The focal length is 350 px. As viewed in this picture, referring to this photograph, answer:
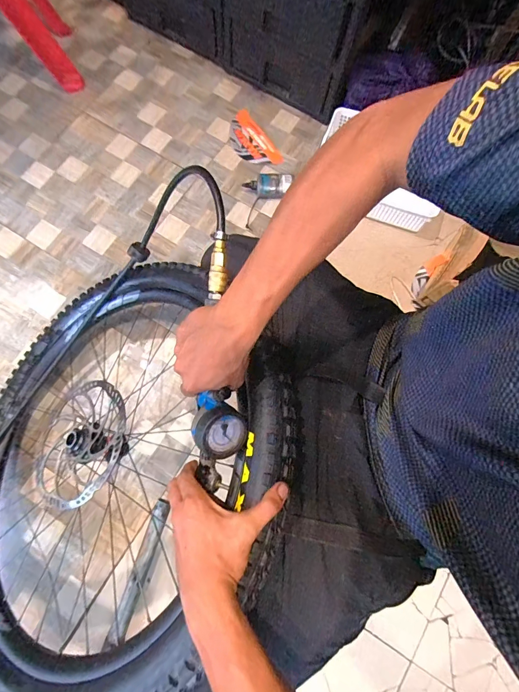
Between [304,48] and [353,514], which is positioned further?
[304,48]

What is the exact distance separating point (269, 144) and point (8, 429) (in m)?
0.96

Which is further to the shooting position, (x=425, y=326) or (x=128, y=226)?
(x=128, y=226)

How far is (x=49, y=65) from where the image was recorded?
950mm

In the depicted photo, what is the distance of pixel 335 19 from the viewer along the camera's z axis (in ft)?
2.54

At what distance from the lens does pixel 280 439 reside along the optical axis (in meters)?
0.42

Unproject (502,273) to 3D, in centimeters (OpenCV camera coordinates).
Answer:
(17.6, -5.3, 25.1)

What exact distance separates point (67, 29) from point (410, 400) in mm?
1439

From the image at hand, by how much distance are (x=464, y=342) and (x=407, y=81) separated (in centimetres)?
89.6

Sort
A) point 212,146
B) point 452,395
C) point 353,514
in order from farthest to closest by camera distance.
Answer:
1. point 212,146
2. point 353,514
3. point 452,395

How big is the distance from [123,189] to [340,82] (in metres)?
0.63

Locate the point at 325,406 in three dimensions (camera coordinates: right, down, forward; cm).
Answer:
(9.2, 8.4, 48.2)

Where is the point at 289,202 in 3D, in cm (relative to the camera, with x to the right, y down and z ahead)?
(2.9, -13.5, 32.8)

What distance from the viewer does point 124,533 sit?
0.74 m

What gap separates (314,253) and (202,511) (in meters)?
0.29

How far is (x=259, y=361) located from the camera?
462mm

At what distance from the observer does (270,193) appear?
934mm

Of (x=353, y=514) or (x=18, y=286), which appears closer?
(x=353, y=514)

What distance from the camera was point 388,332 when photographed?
0.51 m

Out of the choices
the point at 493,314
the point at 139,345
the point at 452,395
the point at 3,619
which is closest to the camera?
the point at 493,314

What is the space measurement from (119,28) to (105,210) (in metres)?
0.66

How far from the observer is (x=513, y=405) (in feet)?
0.77

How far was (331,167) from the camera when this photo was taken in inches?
12.12
